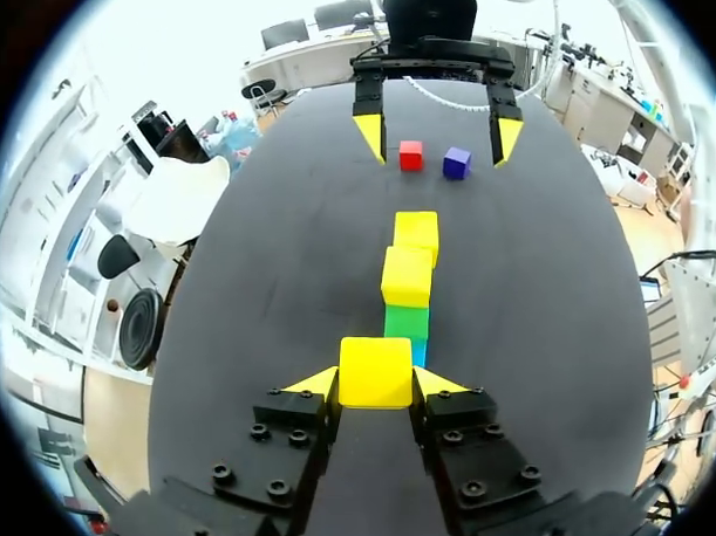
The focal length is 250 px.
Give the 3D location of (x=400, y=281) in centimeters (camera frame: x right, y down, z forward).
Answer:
(2.6, 0.8, 15.2)

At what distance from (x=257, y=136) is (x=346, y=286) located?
1.97 m

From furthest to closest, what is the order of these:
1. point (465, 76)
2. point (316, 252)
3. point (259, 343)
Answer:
point (465, 76) > point (316, 252) > point (259, 343)

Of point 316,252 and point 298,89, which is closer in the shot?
point 316,252

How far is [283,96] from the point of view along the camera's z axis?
173.0cm

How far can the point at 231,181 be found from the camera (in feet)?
1.33

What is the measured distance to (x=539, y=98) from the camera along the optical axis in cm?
41.4

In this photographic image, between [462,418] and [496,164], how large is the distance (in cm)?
17.0

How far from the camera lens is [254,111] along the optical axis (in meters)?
2.07

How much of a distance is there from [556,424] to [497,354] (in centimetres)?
10.4

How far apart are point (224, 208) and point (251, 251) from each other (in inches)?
5.17

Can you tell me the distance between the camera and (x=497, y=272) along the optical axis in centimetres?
23.1

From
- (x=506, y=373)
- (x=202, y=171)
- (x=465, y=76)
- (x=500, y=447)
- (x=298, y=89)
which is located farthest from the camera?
(x=298, y=89)

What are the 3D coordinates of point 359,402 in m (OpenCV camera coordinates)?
(0.000, 0.057, 0.093)

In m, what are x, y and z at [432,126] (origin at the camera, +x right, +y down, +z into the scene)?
(0.129, -0.254, 0.375)

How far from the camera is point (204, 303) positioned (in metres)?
0.28

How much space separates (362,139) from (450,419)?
0.42 meters

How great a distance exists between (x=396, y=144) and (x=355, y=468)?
43.3cm

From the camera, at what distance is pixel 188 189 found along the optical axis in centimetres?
104.9

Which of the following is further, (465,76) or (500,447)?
(465,76)

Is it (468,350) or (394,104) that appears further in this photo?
(394,104)

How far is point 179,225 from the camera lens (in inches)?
37.93

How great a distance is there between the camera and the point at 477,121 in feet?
1.22
